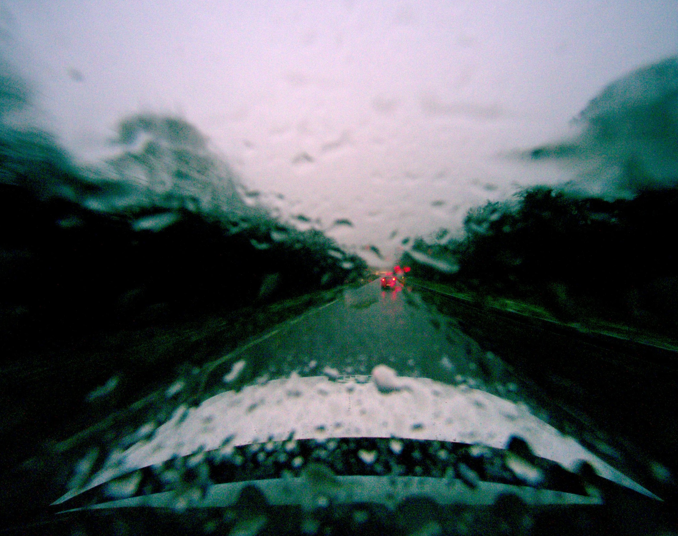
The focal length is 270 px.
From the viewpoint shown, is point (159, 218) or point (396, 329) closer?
point (396, 329)

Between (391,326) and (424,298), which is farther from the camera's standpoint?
(424,298)

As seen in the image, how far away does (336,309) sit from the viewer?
41.8 ft

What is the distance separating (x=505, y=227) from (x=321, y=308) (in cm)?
1945

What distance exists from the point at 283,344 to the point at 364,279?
39396mm

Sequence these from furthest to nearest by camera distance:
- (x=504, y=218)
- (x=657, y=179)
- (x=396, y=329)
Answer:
(x=504, y=218)
(x=657, y=179)
(x=396, y=329)

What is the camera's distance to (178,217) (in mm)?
15357

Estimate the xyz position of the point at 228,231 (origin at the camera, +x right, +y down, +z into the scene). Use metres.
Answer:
(-7.68, -2.51, 19.24)

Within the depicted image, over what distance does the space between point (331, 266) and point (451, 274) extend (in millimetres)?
20939

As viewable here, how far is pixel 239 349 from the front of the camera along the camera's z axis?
6.25 m

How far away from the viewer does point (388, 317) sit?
1001 cm

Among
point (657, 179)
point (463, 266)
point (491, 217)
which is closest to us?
point (657, 179)

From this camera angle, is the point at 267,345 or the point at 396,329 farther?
the point at 396,329

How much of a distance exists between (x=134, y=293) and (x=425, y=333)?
1184cm

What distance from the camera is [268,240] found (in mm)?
24955

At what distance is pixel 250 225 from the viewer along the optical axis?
20588mm

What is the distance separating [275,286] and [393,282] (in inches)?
489

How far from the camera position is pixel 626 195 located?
61.9 ft

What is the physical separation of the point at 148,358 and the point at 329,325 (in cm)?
469

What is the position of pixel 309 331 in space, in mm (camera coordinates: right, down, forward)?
(-838, 1813, 7798)

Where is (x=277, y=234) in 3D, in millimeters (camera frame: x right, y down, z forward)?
(-5673, -3062, 25485)

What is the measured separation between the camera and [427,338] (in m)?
6.72

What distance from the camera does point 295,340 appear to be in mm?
6865
